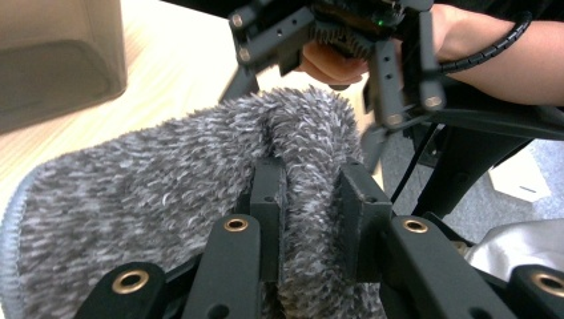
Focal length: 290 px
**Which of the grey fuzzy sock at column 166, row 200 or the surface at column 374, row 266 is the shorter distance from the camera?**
The surface at column 374, row 266

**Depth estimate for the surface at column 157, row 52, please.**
35.5 centimetres

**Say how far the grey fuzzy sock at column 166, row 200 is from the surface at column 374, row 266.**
7.2 centimetres

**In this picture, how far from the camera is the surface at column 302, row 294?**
8.4 centimetres

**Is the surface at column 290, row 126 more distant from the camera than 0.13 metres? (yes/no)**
No

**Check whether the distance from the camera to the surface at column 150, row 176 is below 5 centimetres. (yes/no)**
No

